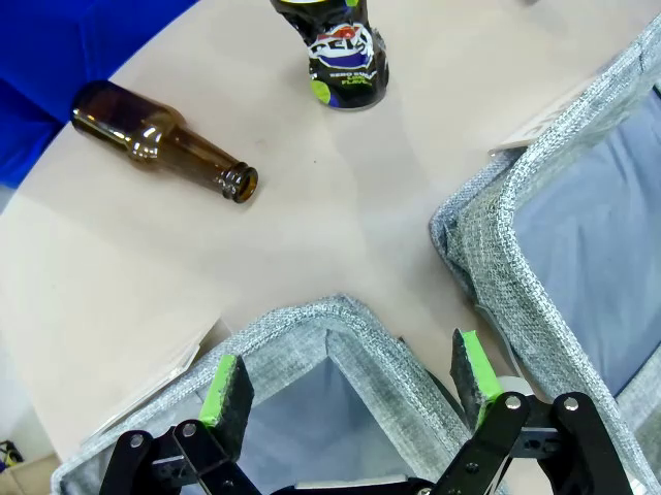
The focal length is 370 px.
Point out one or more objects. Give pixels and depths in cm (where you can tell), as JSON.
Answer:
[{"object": "Bottle bin", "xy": [311, 321], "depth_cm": 18.4}, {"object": "dark Pepsi can", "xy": [346, 53], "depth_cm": 19.9}, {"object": "tan table", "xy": [341, 206], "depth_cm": 25.4}, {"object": "smooth brown glass bottle", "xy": [156, 139]}]

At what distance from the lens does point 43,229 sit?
29.9 centimetres

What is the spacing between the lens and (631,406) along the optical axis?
191 millimetres

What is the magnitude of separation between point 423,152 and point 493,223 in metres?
0.137

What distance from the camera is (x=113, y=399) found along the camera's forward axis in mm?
268

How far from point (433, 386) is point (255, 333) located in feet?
0.306

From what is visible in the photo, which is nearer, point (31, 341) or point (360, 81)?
point (360, 81)

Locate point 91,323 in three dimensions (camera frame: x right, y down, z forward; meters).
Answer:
(-0.209, 0.061, 0.278)

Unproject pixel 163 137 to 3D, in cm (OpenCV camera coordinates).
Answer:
(-11.7, -8.1, 23.6)

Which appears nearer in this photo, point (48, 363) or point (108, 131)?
point (108, 131)

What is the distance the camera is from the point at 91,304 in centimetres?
27.9

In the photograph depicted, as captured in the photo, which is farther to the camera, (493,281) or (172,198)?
(172,198)

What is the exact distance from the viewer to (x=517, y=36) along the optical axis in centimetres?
24.7

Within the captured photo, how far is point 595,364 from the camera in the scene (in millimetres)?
208

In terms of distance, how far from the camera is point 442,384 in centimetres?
23.1

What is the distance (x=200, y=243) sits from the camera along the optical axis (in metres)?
0.268

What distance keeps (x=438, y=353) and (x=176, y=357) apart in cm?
19.1

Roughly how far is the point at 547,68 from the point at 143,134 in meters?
0.315
